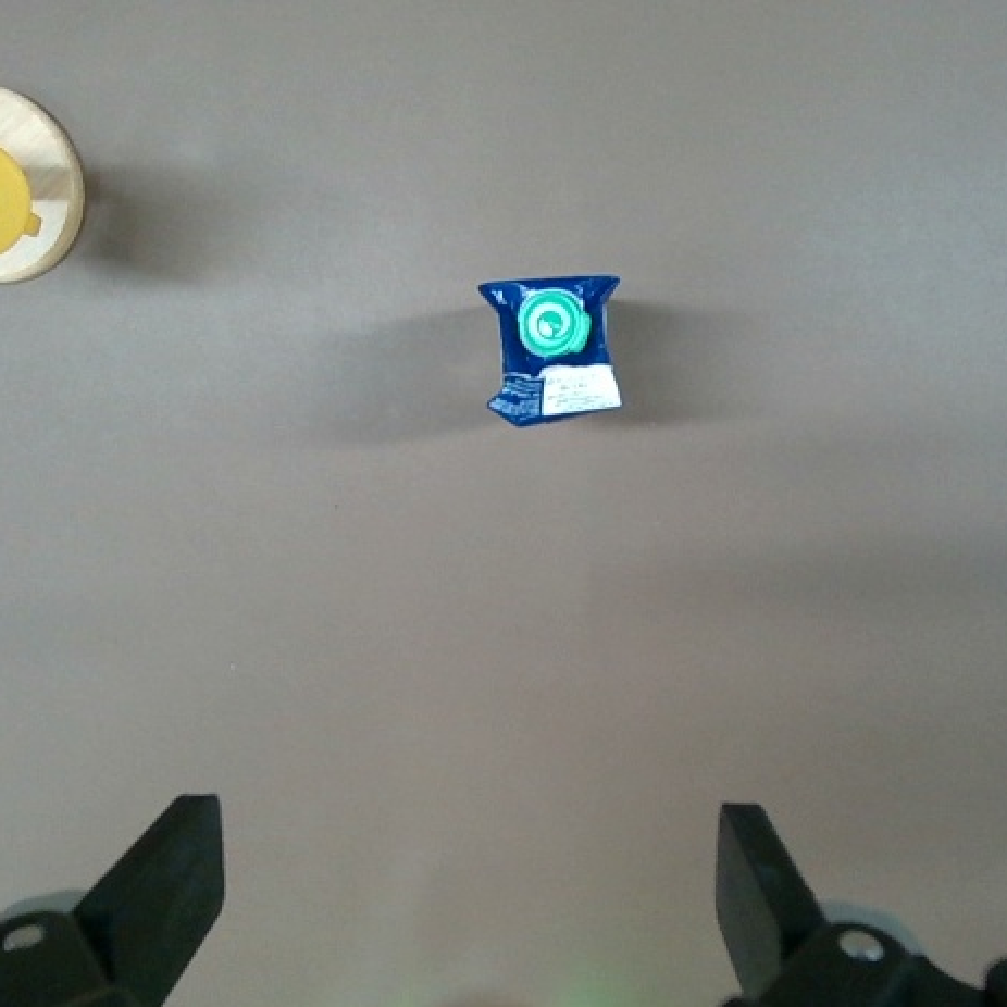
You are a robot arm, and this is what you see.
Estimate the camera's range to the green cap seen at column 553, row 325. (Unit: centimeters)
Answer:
Its depth is about 42 centimeters.
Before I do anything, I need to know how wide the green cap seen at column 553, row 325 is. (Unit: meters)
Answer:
It measures about 0.04 meters.
